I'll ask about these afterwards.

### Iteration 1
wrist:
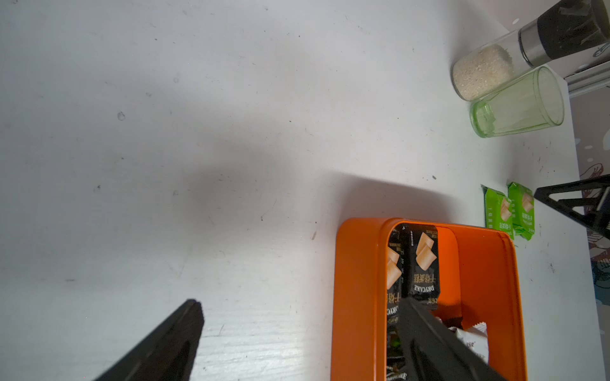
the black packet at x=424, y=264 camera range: 0.21 m.

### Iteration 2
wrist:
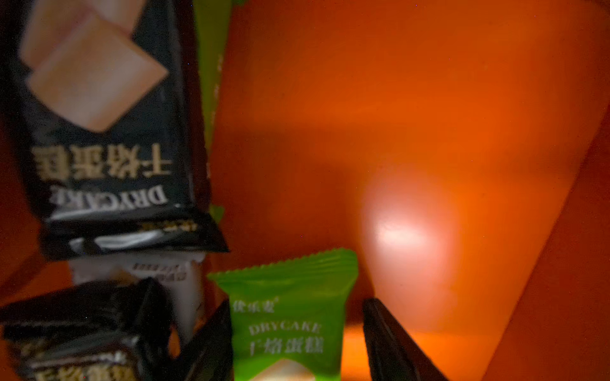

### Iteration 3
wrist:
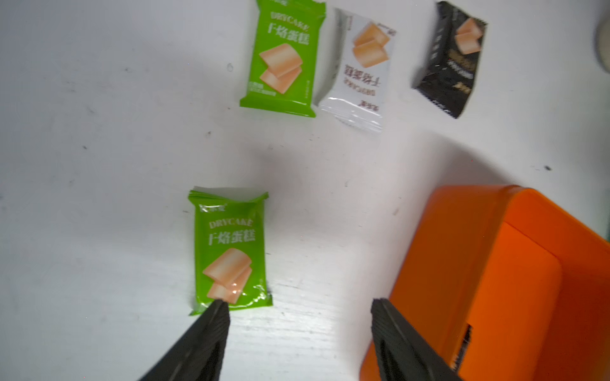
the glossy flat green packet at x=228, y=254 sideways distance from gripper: Left by 0.05 m.

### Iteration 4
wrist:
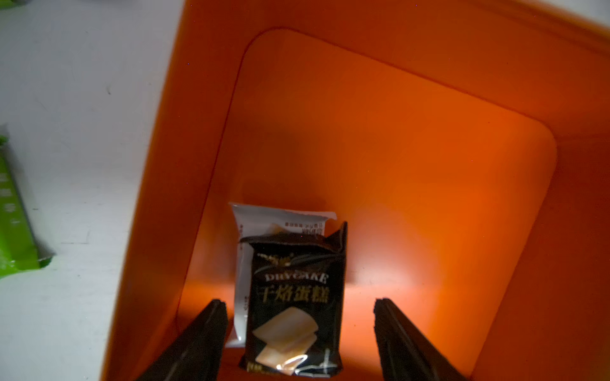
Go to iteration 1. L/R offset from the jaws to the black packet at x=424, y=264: Right by 0.12 m.
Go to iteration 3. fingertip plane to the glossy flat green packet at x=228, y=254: 0.04 m.
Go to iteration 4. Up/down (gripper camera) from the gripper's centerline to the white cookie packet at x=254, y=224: Up.
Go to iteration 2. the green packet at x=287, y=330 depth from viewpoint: 0.08 m.
